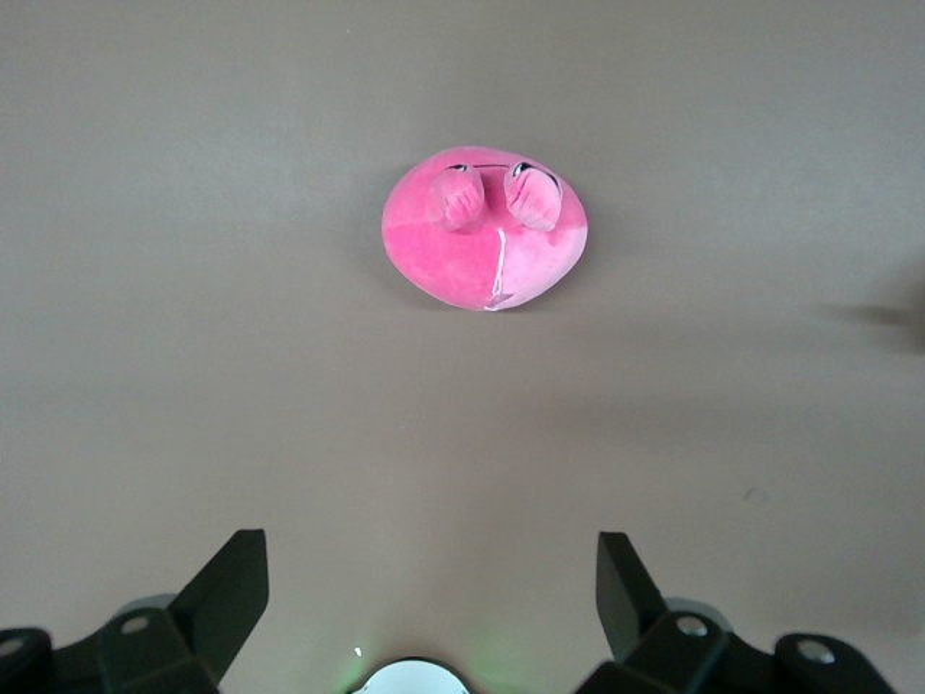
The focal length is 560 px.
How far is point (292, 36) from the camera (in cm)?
56.8
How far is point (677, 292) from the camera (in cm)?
61.2
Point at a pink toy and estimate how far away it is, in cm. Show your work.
Position in the image: (483, 227)
Endpoints: (404, 175), (558, 278)
Apparent size = √((558 - 404)² + (278 - 175)²) = 185 px
Actual size ≈ 16.9 cm
Depth = focal length · actual size / apparent size = 560 · 16.9 / 185 = 51.2 cm
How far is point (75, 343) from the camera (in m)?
0.637
